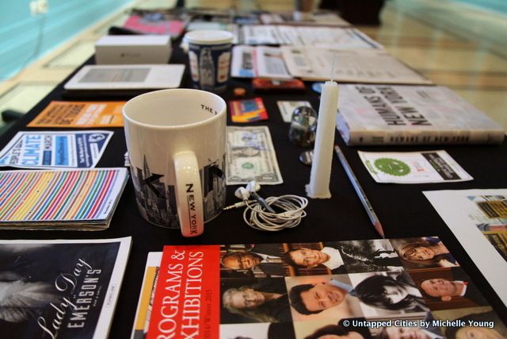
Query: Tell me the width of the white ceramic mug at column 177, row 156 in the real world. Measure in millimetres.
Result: 82 mm
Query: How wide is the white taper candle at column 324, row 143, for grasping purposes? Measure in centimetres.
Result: 1.8 cm
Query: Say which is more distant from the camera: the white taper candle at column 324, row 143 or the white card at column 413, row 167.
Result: the white card
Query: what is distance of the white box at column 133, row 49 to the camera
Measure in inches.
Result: 32.3 in
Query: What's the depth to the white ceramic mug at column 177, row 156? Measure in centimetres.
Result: 42.9 cm
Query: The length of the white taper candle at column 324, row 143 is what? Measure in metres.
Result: 0.114 m
